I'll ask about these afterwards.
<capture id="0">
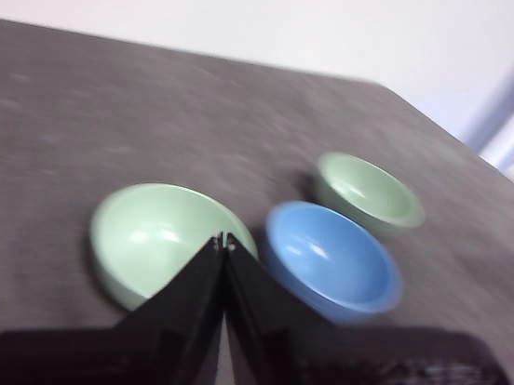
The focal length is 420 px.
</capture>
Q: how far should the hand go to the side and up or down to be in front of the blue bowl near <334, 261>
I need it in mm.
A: Right by 124 mm and down by 196 mm
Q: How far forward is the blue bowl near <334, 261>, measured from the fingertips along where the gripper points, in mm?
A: Roughly 288 mm
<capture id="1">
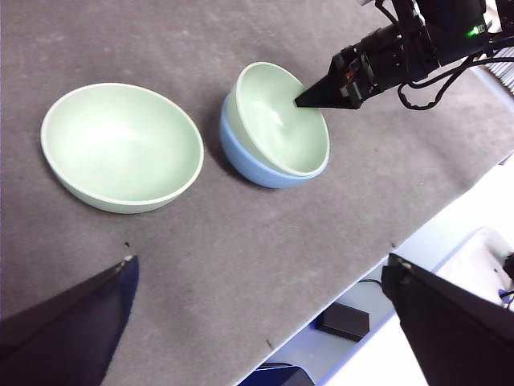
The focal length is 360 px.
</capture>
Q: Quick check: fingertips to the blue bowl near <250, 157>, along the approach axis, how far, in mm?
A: Roughly 242 mm
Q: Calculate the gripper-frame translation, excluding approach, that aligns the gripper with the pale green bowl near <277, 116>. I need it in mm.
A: Right by 19 mm and up by 0 mm
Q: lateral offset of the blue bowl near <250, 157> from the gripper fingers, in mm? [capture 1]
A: Left by 13 mm
